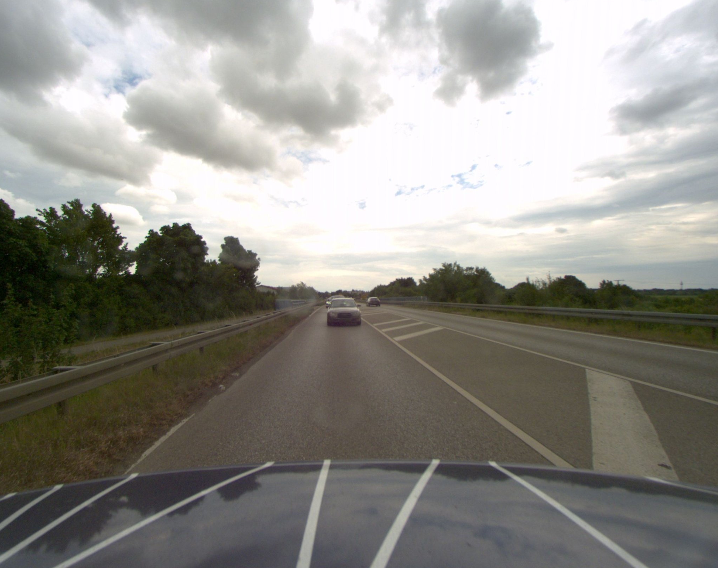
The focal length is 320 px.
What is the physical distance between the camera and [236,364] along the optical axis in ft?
22.9

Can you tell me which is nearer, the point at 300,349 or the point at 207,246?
the point at 300,349

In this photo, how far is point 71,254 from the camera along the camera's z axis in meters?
16.0

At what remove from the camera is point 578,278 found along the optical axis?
8417 cm

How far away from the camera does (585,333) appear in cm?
1210

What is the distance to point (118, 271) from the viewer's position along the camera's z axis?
1852 centimetres

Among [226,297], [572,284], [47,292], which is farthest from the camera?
[572,284]

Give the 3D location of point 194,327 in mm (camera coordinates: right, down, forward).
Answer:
(-10858, 2862, 20012)

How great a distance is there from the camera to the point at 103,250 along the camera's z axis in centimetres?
1811

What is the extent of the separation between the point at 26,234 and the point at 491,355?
19.6 metres

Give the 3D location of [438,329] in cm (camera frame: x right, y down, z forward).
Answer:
(336, 204, 1441)

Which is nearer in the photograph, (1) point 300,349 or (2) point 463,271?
(1) point 300,349

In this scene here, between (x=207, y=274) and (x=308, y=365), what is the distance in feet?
65.8

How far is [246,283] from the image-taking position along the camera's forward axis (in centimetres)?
3055

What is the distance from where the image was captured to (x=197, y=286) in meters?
23.6

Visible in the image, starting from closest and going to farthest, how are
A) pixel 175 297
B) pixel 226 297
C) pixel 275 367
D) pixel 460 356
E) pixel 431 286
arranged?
1. pixel 275 367
2. pixel 460 356
3. pixel 175 297
4. pixel 226 297
5. pixel 431 286

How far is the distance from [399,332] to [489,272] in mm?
26068

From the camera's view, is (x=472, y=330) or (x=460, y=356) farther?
(x=472, y=330)

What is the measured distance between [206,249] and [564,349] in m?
21.4

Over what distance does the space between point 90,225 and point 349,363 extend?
63.4 feet

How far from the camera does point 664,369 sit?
22.7ft

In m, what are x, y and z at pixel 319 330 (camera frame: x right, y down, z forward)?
(-1.98, 2.24, 15.16)

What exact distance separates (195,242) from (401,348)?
18114 millimetres
